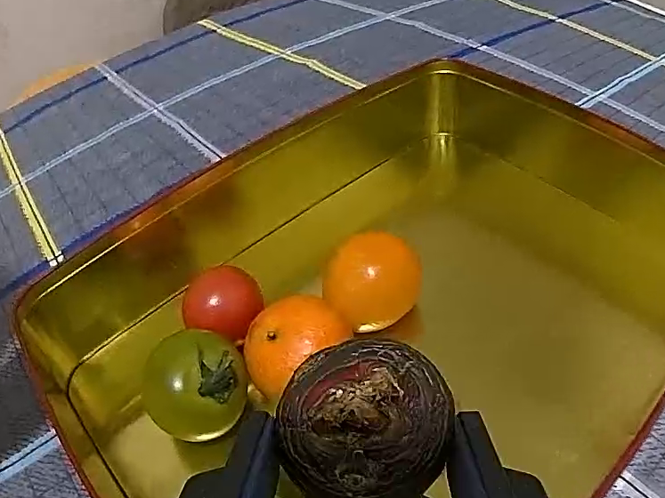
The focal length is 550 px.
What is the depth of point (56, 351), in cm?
18.4
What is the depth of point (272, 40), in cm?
41.2
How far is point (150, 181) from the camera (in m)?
0.29
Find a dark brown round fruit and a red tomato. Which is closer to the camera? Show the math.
Dark brown round fruit: pixel (367, 411), depth ≈ 10.3 cm
Red tomato: pixel (223, 298), depth ≈ 18.7 cm
Comparison: 10.3 < 18.7
Answer: dark brown round fruit
